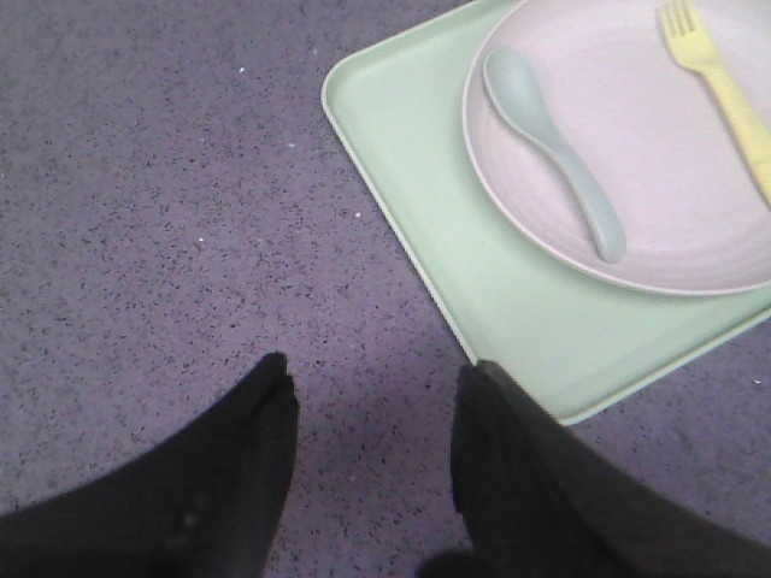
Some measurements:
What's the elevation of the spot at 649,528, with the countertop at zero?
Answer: It's 9.0 inches up.
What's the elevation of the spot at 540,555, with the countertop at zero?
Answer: It's 8.5 inches up.
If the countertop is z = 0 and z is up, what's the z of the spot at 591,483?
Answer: It's 8.8 inches up.
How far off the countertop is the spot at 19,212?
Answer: It's 0.0 inches up.
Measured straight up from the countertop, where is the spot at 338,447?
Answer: Its height is 0.0 inches.
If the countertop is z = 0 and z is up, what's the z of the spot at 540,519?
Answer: It's 8.5 inches up.
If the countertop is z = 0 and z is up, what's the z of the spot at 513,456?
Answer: It's 8.3 inches up.
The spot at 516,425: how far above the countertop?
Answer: Its height is 8.3 inches.
